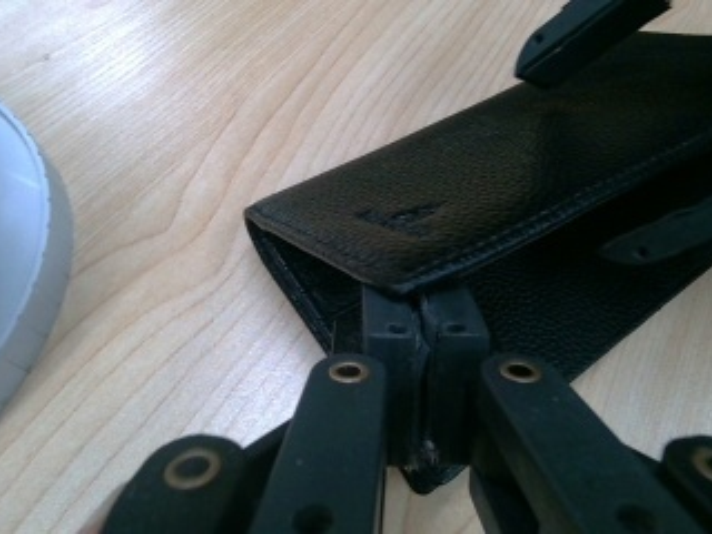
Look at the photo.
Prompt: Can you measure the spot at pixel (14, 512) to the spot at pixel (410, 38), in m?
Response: 0.226 m

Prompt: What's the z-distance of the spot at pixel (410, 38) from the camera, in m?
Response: 0.223 m

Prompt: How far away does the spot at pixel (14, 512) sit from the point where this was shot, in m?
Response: 0.121 m

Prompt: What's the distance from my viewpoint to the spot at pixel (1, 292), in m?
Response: 0.134 m

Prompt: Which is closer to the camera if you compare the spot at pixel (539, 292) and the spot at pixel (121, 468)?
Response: the spot at pixel (121, 468)

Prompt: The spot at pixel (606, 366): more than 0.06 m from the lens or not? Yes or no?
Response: yes

